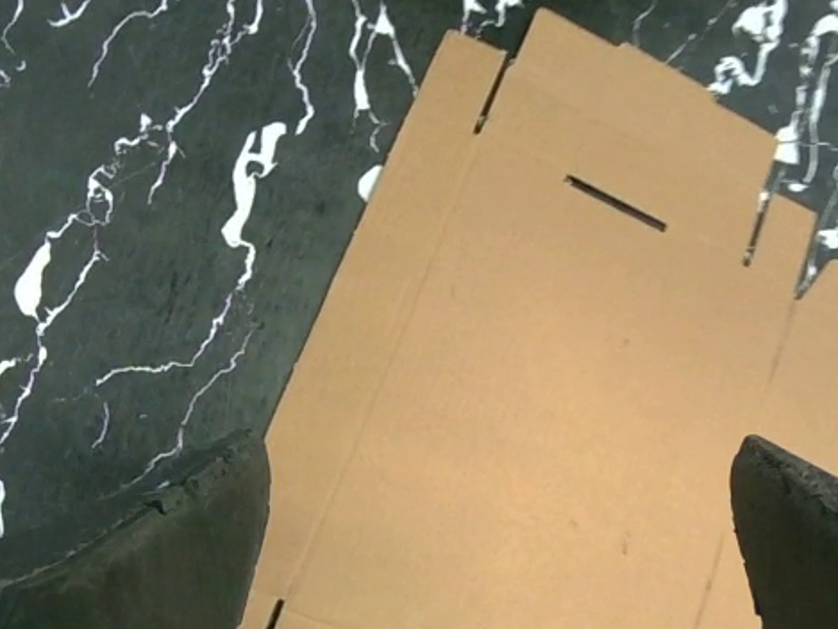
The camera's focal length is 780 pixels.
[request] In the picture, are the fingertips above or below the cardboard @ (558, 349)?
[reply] below
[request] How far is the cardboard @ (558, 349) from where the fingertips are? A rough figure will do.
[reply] 7 in
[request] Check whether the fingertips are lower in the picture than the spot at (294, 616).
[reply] no
